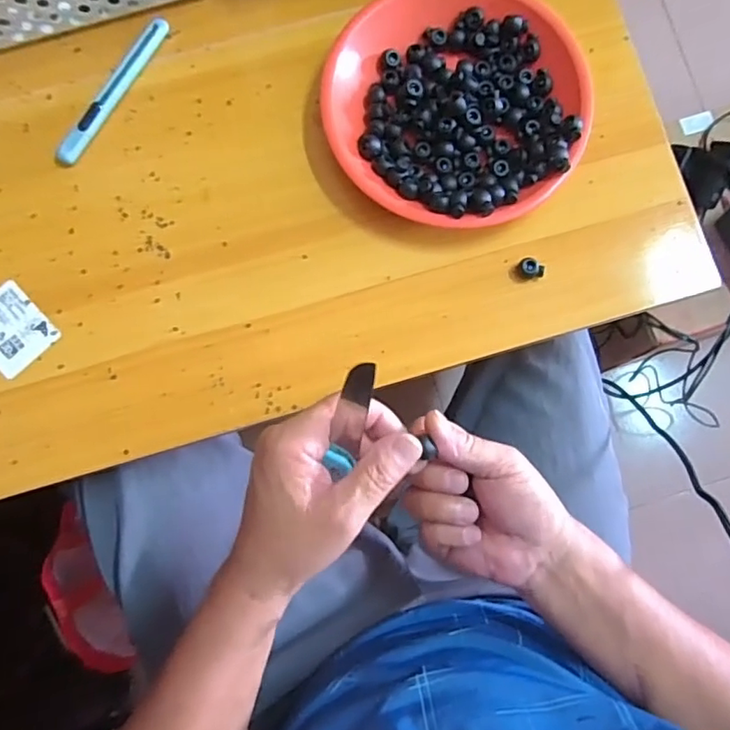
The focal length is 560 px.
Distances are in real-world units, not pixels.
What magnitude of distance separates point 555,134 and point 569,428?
255mm

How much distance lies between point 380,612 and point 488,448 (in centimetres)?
19.2

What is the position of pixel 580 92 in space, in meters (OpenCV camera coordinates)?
(0.163, -0.203, 0.414)

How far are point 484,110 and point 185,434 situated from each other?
0.331 meters

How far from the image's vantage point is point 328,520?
0.296 metres

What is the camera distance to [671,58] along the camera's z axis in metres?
1.011

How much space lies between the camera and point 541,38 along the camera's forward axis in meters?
0.426

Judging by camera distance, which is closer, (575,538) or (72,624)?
(575,538)

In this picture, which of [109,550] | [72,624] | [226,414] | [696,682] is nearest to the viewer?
[696,682]

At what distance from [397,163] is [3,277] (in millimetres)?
304

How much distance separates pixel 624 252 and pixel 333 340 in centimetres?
23.2

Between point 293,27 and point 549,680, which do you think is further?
point 293,27

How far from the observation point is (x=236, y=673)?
0.315m

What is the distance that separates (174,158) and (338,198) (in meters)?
0.131

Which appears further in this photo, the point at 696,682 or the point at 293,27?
the point at 293,27

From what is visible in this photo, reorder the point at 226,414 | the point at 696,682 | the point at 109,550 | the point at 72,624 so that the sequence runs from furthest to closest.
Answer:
the point at 72,624
the point at 109,550
the point at 226,414
the point at 696,682

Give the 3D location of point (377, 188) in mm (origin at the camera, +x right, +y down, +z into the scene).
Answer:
(11, -128, 413)

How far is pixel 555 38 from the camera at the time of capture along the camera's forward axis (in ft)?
1.383

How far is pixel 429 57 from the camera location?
441 millimetres

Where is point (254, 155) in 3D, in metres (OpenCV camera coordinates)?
(-0.084, -0.161, 0.449)

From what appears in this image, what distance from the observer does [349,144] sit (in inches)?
16.63

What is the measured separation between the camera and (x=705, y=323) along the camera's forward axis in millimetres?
670

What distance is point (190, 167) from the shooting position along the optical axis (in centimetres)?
45.1
